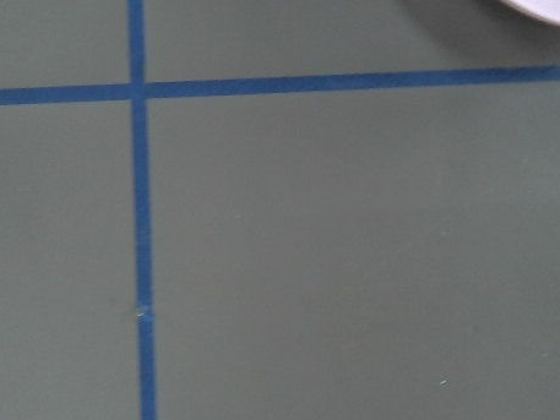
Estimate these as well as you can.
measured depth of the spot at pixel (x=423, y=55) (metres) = 0.368
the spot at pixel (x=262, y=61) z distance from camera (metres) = 0.363
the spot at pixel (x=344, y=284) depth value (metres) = 0.361
